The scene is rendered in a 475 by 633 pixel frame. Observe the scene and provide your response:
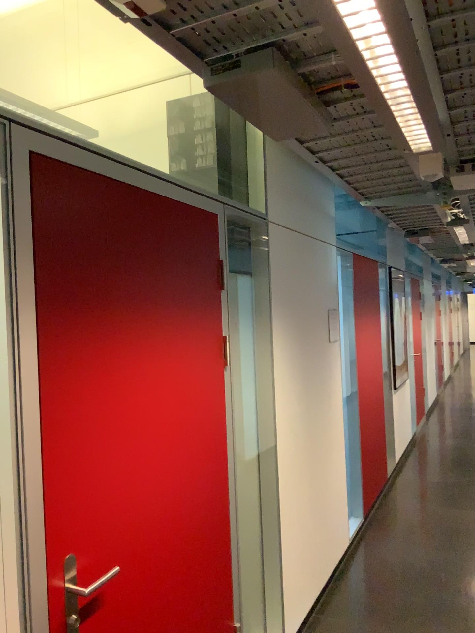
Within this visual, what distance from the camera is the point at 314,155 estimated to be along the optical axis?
2.19 m

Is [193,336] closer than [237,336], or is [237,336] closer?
[193,336]

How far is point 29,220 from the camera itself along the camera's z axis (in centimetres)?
119

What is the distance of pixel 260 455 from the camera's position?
251cm

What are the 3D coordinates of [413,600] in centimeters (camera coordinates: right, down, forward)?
(101, 167, 302)

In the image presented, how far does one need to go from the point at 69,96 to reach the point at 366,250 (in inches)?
98.9

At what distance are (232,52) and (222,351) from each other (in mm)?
1200

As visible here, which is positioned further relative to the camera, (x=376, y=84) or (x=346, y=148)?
(x=346, y=148)

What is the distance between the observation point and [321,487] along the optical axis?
3197mm

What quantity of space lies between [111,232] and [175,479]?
32.7 inches

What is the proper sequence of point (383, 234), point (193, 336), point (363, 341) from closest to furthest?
point (193, 336)
point (363, 341)
point (383, 234)

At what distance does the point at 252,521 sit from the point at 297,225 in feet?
5.11

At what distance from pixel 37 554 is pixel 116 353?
53 centimetres

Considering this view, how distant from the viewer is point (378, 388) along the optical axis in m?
4.67

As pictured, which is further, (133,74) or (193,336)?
(133,74)

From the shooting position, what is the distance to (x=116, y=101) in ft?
9.75

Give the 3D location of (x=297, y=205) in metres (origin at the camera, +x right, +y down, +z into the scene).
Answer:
(0.34, -0.58, 2.94)

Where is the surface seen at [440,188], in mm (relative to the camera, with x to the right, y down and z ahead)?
(1025, -612, 2650)

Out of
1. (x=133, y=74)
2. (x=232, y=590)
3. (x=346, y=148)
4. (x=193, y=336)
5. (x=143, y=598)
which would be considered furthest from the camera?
(x=133, y=74)

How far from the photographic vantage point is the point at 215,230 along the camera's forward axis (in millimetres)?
2068

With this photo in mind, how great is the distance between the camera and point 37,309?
3.95 feet

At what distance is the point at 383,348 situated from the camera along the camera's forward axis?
16.1 ft

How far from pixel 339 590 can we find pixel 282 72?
302 centimetres
